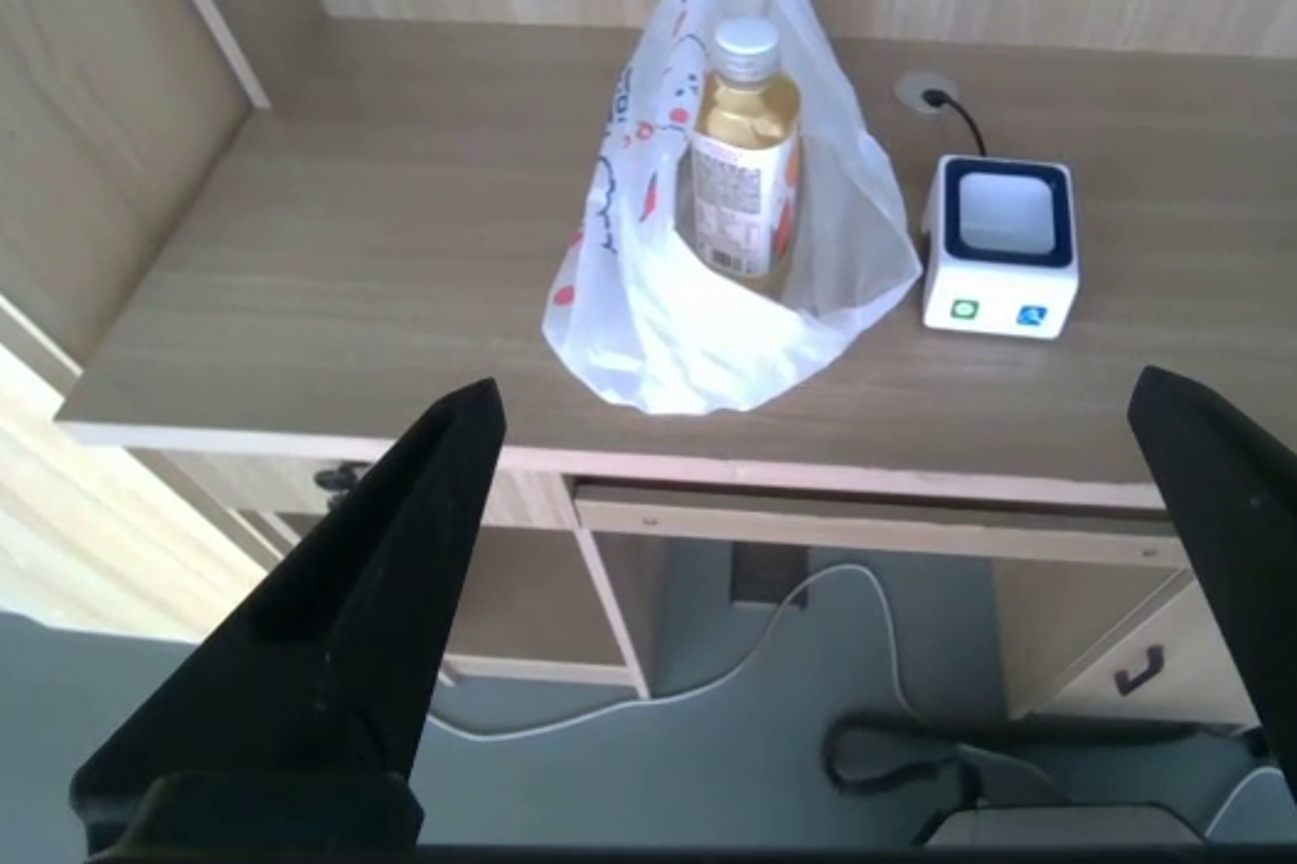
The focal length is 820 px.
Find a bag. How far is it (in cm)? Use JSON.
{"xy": [675, 343], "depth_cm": 47.4}
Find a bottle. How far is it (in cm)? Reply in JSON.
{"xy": [746, 126], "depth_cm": 48.4}
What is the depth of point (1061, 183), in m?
0.56
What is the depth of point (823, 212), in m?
0.60
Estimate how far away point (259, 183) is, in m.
0.66
